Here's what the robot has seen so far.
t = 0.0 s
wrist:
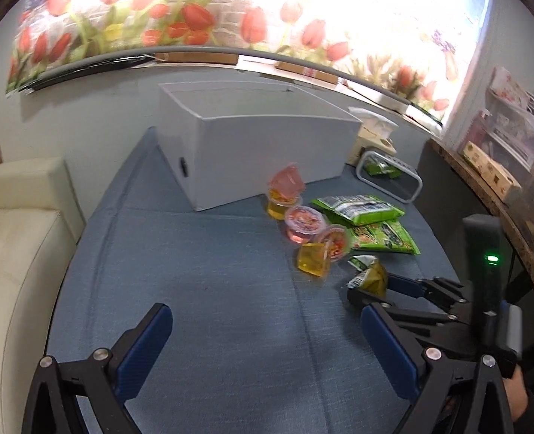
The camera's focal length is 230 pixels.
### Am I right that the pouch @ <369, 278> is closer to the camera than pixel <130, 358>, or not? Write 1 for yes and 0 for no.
0

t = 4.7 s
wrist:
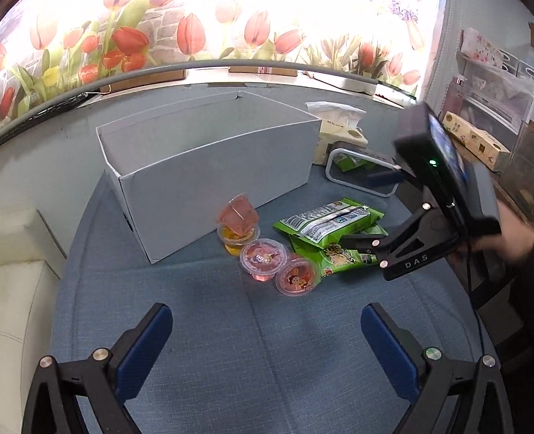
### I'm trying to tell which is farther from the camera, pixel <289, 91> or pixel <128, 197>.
Pixel <289, 91>

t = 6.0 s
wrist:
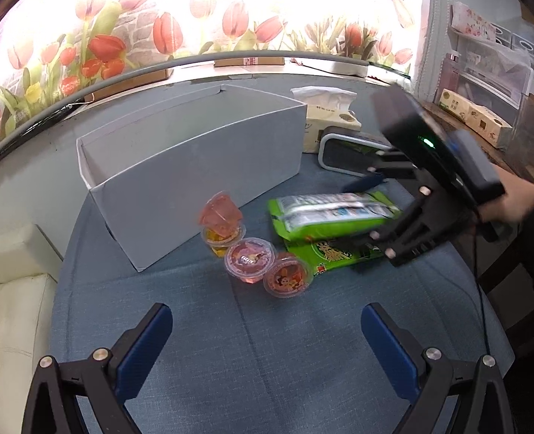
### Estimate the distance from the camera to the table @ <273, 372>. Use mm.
162 mm

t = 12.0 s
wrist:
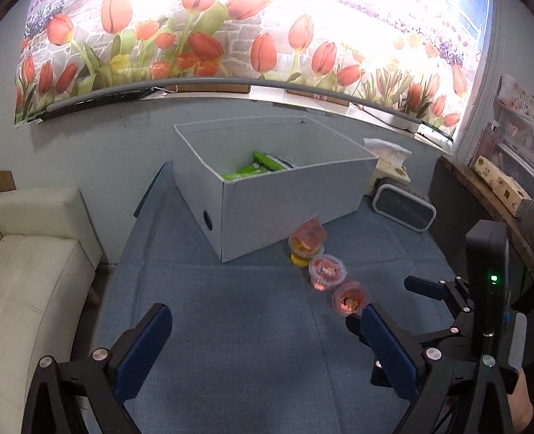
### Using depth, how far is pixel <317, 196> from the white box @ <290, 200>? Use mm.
51 mm

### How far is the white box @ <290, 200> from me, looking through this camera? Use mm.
287 mm

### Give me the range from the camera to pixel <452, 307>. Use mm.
157 mm

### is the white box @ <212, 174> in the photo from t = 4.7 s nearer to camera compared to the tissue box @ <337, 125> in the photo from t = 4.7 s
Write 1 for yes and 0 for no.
1

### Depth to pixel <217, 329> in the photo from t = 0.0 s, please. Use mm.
178 mm

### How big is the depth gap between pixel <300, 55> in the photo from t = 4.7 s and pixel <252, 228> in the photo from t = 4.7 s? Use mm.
211 mm

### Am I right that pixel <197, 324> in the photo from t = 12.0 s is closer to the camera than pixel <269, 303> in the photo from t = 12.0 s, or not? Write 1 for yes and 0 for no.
1

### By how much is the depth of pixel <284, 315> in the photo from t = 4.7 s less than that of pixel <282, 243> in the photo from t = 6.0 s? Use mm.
51 mm

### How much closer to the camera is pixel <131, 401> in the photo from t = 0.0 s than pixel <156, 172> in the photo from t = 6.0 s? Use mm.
77 mm

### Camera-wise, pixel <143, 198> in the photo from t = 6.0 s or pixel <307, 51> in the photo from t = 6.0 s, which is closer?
Pixel <143, 198> in the photo from t = 6.0 s

